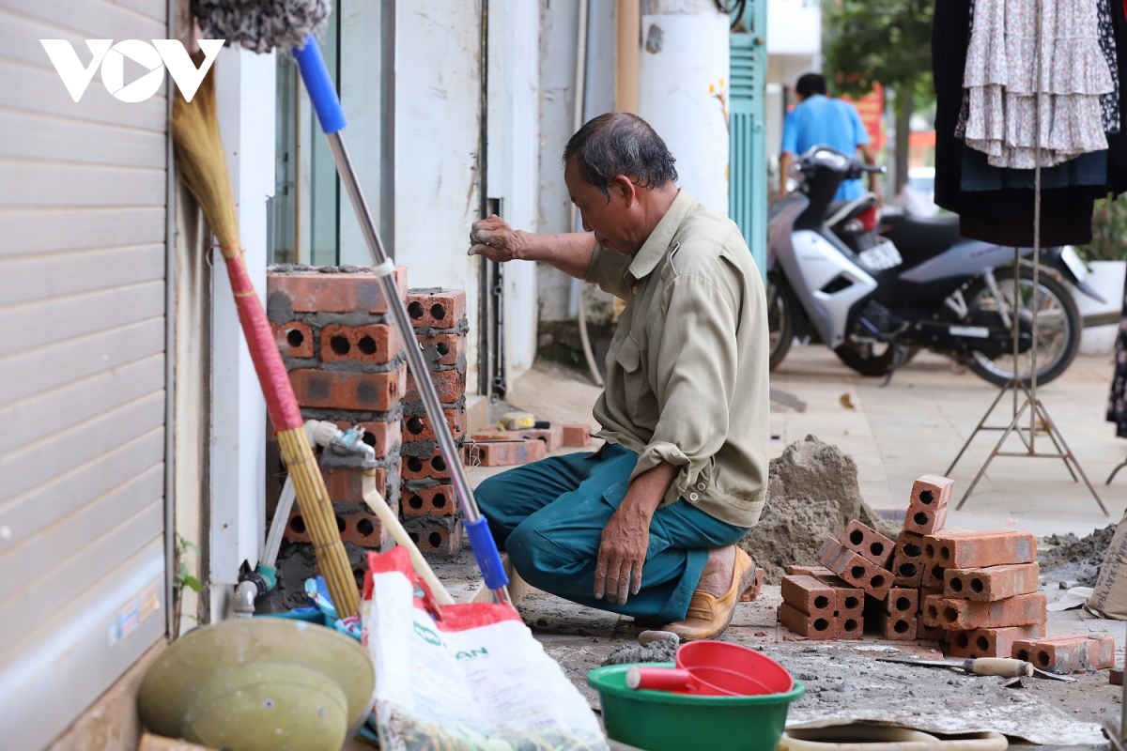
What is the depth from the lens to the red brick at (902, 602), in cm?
752.0
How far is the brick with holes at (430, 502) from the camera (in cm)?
764.1
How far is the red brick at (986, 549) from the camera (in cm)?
728.1
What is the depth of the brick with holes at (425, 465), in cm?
764.1
